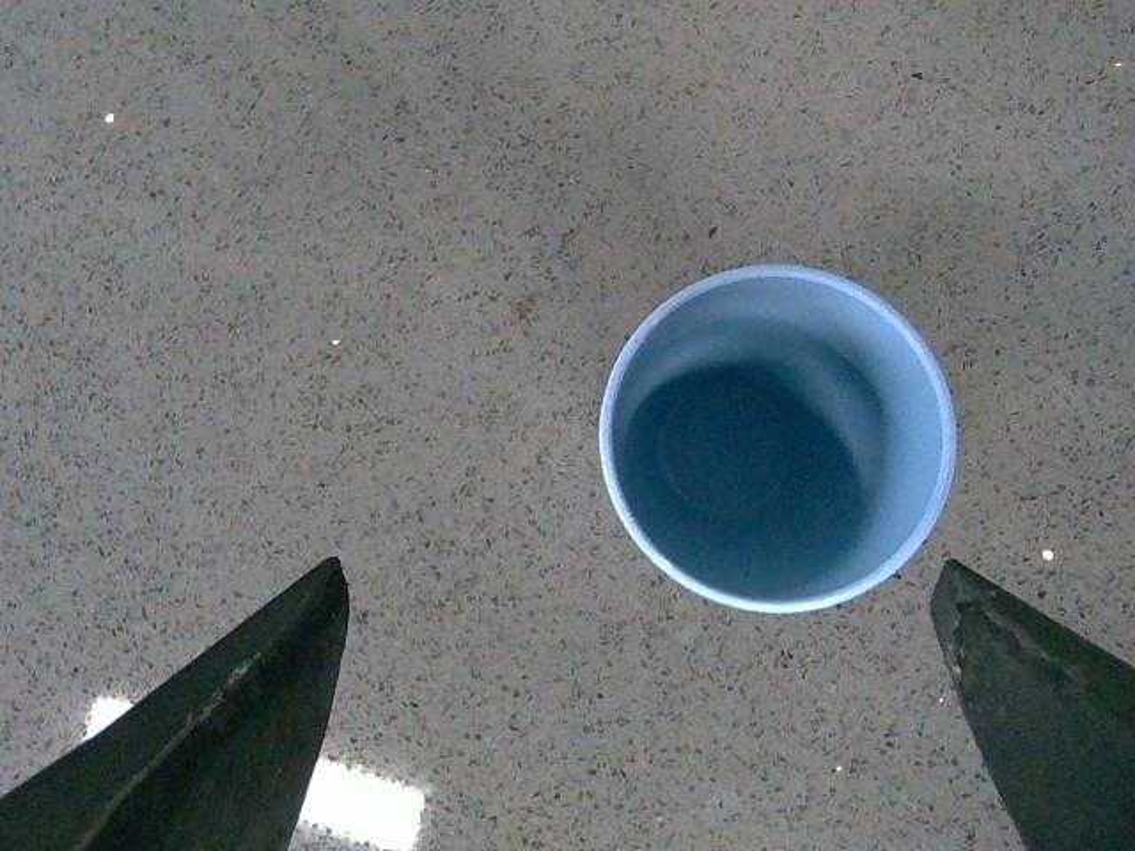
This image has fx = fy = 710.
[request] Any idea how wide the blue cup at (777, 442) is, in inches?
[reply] 3.1
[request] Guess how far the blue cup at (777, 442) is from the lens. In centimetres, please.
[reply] 25.6
